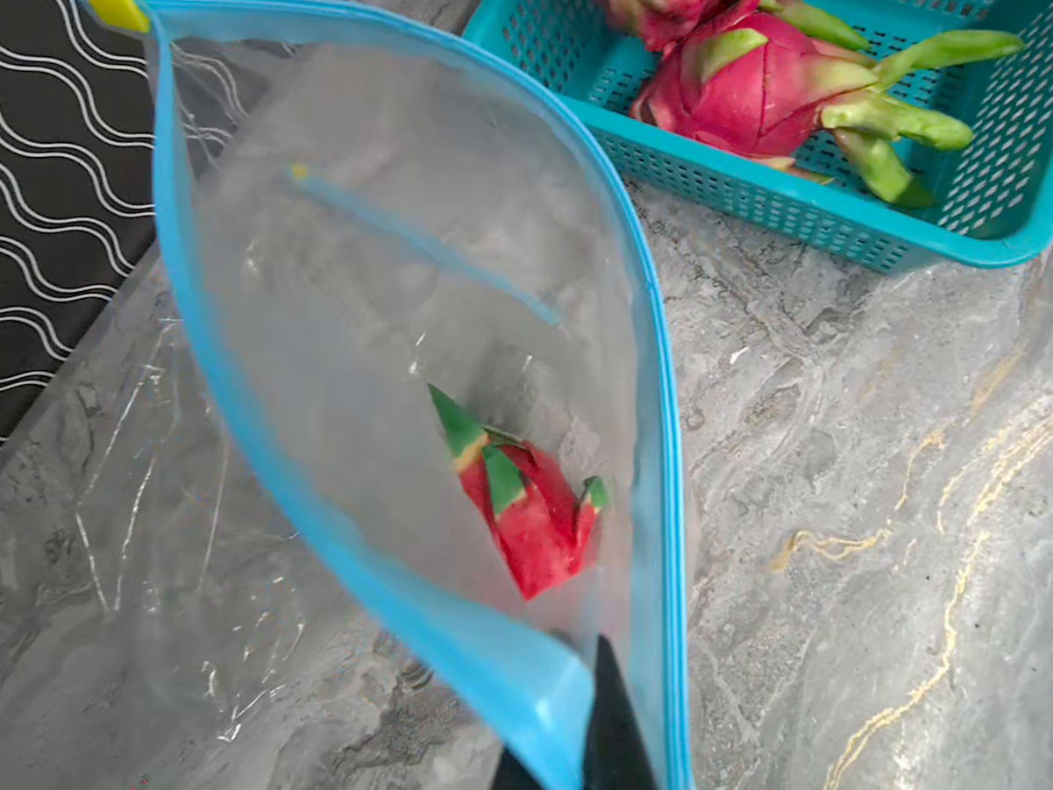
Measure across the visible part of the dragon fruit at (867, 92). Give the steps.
Real size ≈ 17.9 cm
Opposite edges: (695, 31), (971, 130)
Size in the image = √((971 - 695)² + (130 - 31)²) = 293 px
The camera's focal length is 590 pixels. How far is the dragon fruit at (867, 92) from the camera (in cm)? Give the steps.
Depth = focal length · real size / size in the image = 590 · 17.9 / 293 = 36.0 cm
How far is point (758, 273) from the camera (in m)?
0.412
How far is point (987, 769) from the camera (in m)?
0.309
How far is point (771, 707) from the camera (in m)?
0.332
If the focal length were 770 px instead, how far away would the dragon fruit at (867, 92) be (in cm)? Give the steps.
Depth = focal length · real size / size in the image = 770 · 17.9 / 293 = 47.0 cm
